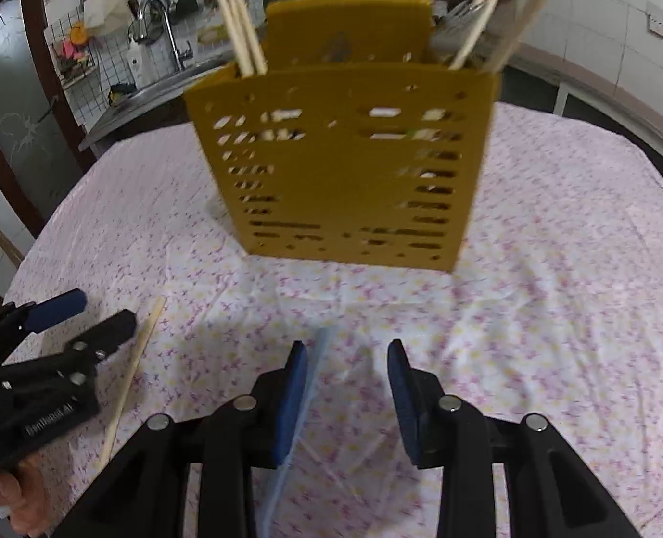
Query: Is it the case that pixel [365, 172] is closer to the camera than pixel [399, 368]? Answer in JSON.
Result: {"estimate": false}
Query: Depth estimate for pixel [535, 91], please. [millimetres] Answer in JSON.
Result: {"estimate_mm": 798}
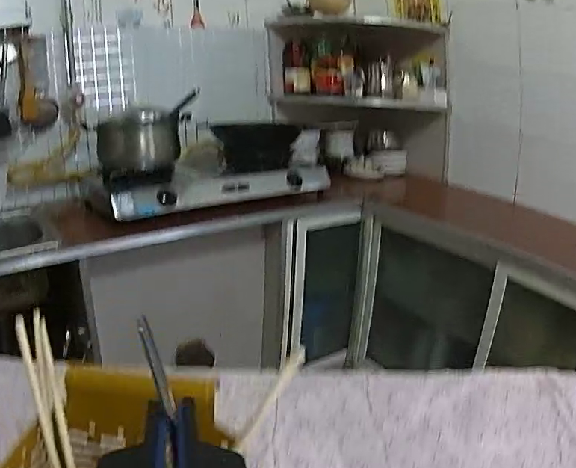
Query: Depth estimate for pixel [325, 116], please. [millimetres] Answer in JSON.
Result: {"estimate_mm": 1984}
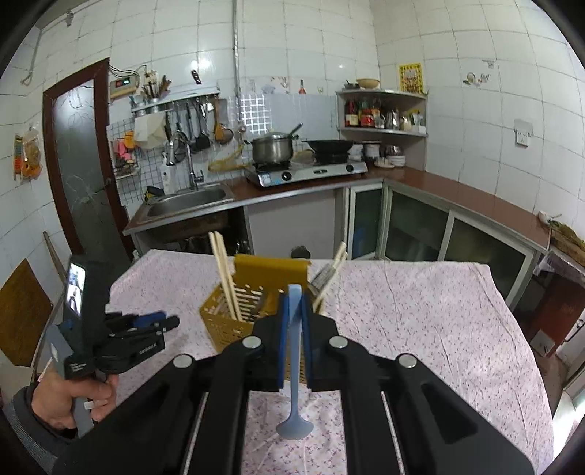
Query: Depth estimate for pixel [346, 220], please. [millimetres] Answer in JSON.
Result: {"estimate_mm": 1372}
